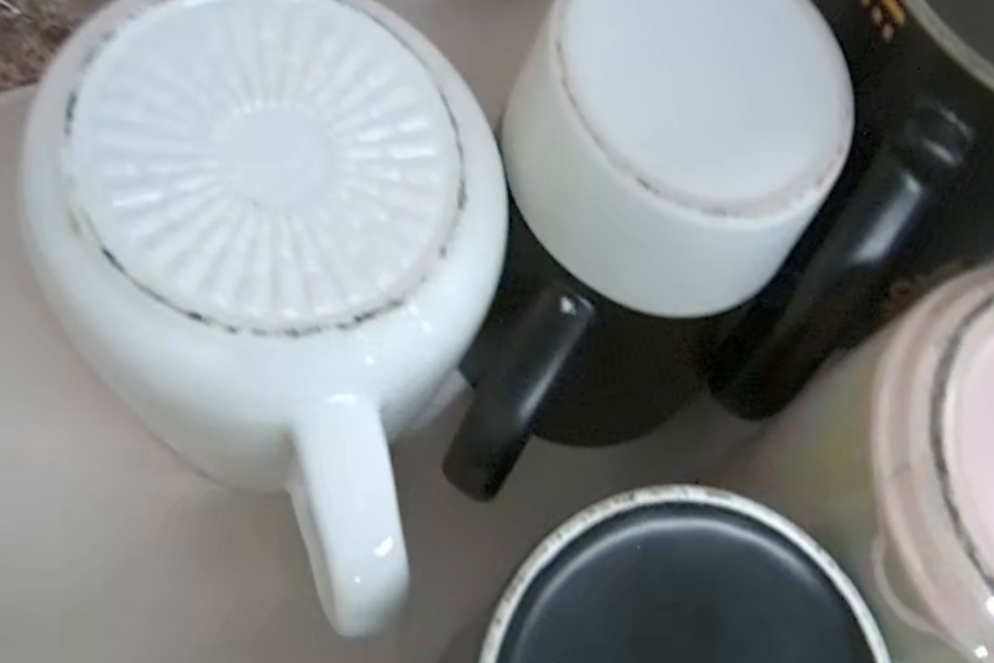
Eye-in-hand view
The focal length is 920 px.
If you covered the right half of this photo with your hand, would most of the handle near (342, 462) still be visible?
Yes
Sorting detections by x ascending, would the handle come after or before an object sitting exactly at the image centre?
Before
